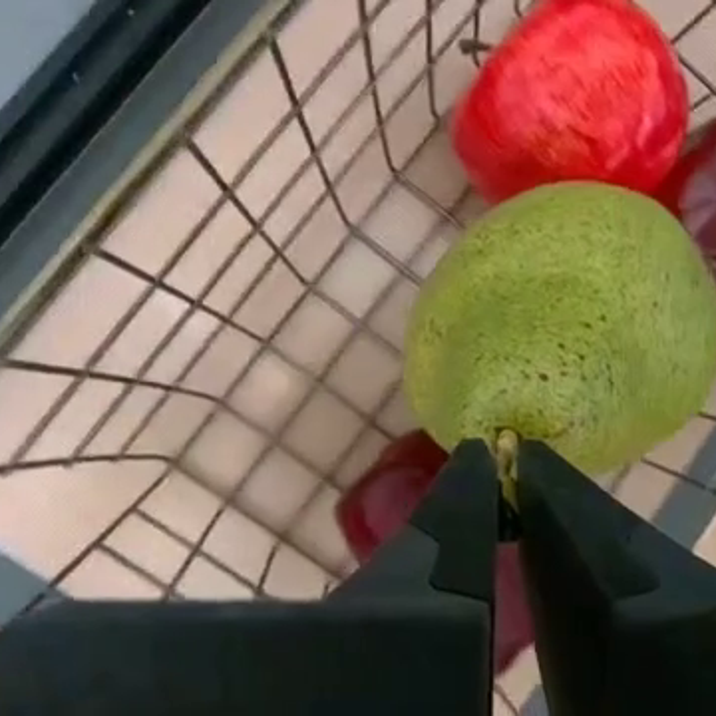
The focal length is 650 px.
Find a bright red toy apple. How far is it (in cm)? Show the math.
Pixel: (571, 98)
Edges: (456, 107), (686, 87)
Size in pixels = sqrt((686 - 456)**2 + (107 - 87)**2) = 231 px
True size ~ 7.6 cm
Depth = focal length * true size / size in pixels = 650 * 7.6 / 231 = 21.4 cm
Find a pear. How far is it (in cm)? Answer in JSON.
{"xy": [561, 325], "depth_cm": 12.2}
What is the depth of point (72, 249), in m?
0.125
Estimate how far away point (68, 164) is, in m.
0.231
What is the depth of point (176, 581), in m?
0.243
